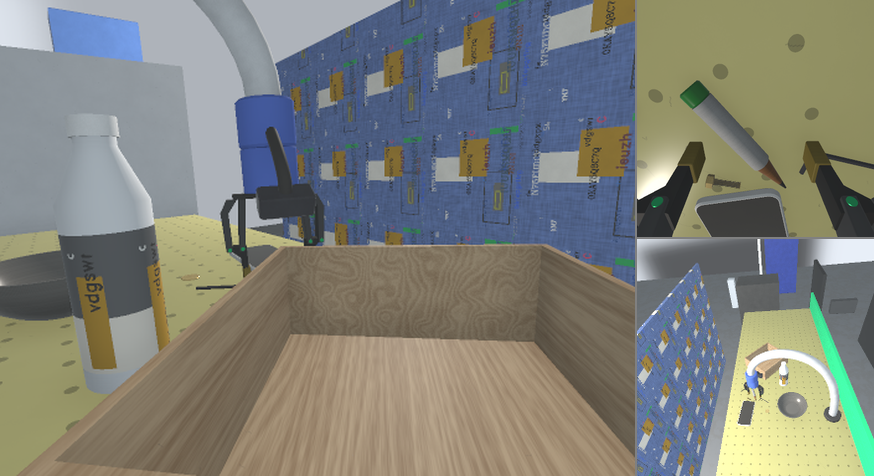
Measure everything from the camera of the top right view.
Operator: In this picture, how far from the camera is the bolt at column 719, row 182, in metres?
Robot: Looks like 0.13 m.
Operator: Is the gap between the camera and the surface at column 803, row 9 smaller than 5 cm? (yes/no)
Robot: no
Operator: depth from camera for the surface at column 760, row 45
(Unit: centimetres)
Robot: Looks like 9 cm.
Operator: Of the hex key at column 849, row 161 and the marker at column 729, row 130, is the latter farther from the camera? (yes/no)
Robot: no
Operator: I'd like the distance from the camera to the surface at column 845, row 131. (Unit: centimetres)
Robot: Its depth is about 12 cm.
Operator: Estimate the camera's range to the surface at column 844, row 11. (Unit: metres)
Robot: I'd say 0.08 m.
